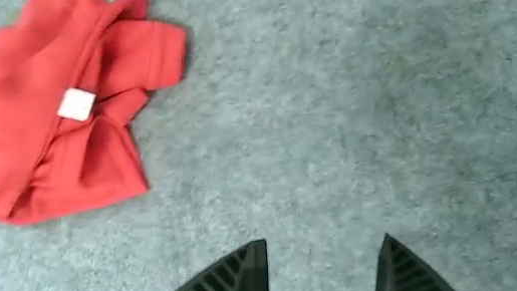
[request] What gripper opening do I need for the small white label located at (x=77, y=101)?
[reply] Looks like 1.5 cm.
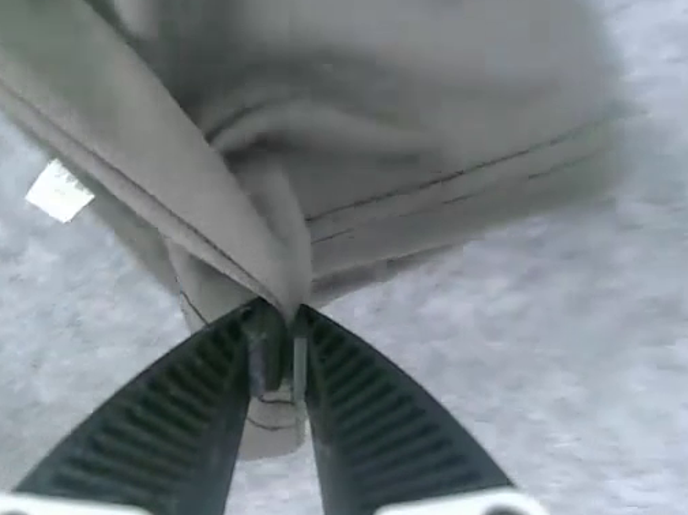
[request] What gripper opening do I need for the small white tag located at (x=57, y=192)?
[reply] Looks like 1.6 cm.
